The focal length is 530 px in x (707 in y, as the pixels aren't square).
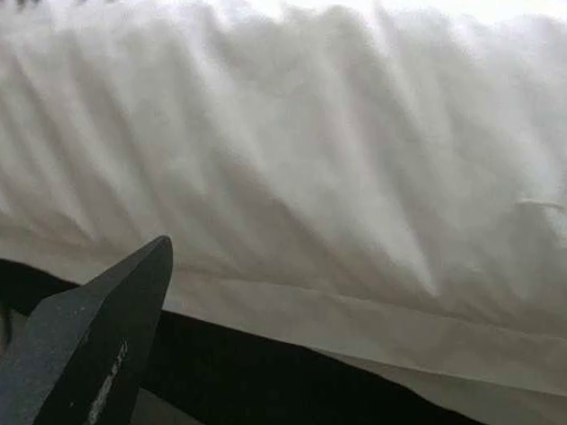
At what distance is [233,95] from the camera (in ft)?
1.66

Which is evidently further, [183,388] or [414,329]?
[183,388]

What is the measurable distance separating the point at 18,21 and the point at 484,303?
57.4 centimetres

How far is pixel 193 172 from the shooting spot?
52.1 centimetres

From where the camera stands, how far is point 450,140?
1.325 feet

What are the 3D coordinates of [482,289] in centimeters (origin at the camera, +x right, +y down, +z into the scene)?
(15.4, 4.5, 40.1)

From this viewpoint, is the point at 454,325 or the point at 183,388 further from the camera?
the point at 183,388

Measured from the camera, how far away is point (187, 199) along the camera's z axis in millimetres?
529

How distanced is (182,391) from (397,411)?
288 millimetres

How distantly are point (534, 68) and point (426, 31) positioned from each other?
9.0 cm

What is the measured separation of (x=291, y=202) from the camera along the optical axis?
472 millimetres

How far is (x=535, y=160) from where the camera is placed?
370 millimetres

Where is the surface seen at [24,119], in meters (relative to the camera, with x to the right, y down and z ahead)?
(-0.287, -0.076, 0.633)

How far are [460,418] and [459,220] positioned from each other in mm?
182

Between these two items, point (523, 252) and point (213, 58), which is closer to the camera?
point (523, 252)

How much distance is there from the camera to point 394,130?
0.43 meters

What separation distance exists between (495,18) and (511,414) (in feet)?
0.79

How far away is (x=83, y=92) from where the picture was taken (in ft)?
1.94

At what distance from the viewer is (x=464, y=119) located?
1.318 feet

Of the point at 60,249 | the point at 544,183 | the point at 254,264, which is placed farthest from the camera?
the point at 60,249

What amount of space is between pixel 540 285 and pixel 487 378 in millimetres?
79

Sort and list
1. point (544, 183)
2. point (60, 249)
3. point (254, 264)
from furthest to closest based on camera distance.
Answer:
point (60, 249) > point (254, 264) > point (544, 183)

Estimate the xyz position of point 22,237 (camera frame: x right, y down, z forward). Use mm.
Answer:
(-318, 24, 692)
